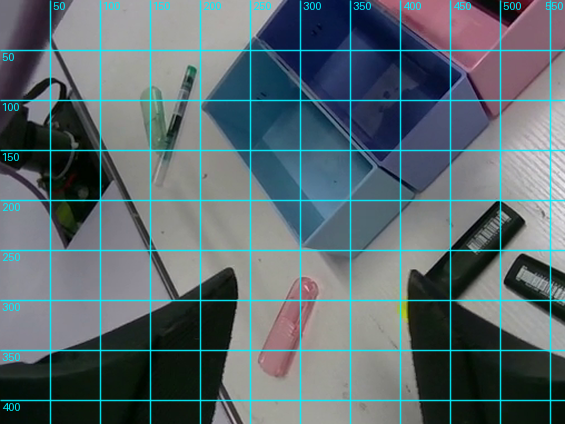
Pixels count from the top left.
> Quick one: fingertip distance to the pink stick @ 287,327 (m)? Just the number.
0.225
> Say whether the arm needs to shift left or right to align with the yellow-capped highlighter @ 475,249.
right
